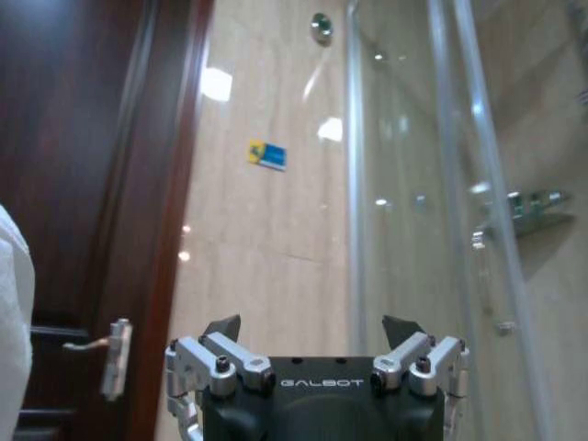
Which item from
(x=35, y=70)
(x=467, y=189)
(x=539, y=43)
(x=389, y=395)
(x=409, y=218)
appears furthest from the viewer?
(x=539, y=43)

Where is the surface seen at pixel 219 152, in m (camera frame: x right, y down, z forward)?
(-0.232, -0.161, 0.890)

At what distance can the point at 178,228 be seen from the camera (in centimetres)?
77.8

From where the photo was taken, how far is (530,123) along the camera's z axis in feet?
4.298

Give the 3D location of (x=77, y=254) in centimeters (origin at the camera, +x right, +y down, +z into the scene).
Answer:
(-58.6, 6.2, 79.2)

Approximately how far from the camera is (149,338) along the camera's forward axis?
69.6 centimetres

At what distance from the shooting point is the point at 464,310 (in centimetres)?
57.1

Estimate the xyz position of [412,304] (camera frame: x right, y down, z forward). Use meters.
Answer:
(0.273, 0.143, 0.706)

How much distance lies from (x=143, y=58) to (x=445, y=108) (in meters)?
0.940

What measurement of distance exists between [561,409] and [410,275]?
87.1cm

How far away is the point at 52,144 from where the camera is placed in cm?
85.1

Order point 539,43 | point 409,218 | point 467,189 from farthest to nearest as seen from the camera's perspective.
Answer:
point 539,43 > point 409,218 > point 467,189

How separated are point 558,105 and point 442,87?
906 mm

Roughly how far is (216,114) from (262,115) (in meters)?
0.146

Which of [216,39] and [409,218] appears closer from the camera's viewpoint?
[409,218]

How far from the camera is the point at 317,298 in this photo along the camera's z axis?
2.902 feet

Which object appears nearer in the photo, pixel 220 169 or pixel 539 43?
pixel 220 169

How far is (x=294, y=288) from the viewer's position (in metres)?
0.868

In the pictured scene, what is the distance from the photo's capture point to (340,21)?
3.985 feet

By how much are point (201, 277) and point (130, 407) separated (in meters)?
0.291

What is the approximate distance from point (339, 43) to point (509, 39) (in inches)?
36.18

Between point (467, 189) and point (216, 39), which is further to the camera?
point (216, 39)

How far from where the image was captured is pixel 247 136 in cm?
93.6
